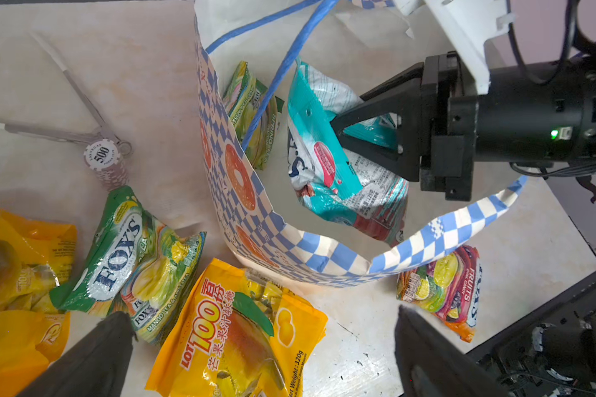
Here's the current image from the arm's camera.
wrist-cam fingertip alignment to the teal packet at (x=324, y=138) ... right: 0.05m, then up: 0.01m
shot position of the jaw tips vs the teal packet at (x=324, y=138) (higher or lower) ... lower
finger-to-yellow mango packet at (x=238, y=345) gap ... 0.23m
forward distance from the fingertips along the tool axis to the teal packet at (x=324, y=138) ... 0.13m
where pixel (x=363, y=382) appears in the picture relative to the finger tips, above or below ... below
